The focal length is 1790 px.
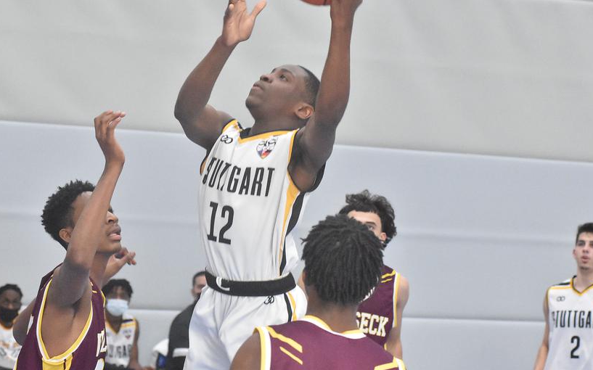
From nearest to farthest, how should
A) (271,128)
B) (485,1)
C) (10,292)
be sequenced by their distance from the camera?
1. (271,128)
2. (10,292)
3. (485,1)

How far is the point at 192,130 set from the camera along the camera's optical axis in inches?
262

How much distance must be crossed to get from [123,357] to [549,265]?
11.1 ft

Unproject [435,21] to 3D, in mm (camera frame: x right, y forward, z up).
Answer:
(1006, 12946, 1187)

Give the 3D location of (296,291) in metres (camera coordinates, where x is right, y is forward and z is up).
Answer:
(0.00, 6.24, -0.37)

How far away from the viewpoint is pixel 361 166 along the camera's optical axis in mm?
12668

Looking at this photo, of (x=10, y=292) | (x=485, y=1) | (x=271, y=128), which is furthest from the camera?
(x=485, y=1)

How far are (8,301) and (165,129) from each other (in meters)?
1.66

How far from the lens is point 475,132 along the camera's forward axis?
13.1 m

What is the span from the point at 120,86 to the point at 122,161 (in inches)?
265

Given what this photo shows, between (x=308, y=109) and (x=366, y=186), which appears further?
(x=366, y=186)

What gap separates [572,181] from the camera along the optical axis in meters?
13.4

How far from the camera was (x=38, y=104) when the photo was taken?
11546 millimetres

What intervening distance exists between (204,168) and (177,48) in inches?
219

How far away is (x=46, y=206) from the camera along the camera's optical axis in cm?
573

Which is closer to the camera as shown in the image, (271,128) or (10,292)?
(271,128)

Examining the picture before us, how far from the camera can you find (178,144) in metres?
12.0

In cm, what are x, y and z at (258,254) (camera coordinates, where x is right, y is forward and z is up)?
(-13, 604, -23)

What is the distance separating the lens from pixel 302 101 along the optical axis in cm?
646

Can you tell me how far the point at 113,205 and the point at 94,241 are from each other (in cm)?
684

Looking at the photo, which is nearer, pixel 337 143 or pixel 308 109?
pixel 308 109

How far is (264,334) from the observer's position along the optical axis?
403cm

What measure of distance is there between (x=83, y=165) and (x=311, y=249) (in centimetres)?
737
